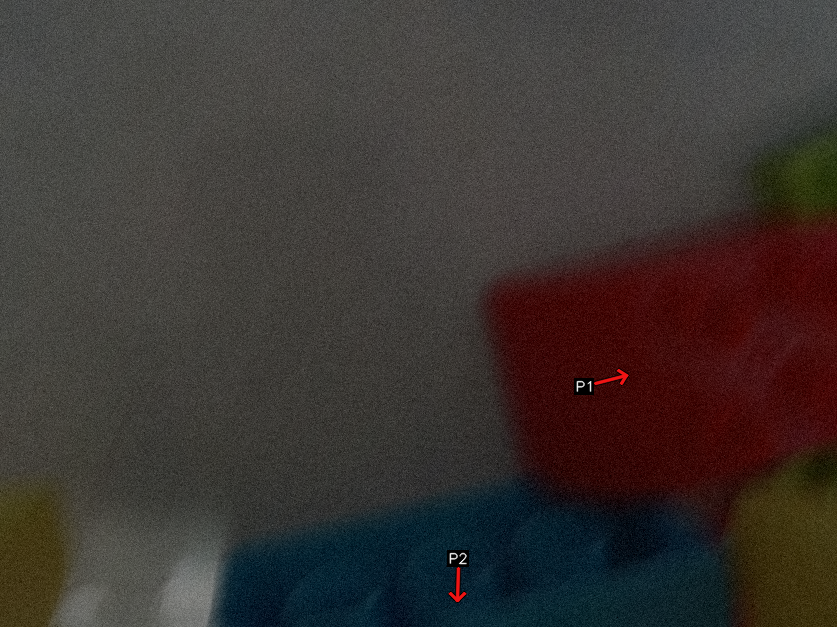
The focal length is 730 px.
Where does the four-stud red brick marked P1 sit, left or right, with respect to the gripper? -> Right.
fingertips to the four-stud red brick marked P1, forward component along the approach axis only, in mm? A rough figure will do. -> About 12 mm.
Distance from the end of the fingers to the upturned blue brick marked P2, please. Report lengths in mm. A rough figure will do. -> About 12 mm.
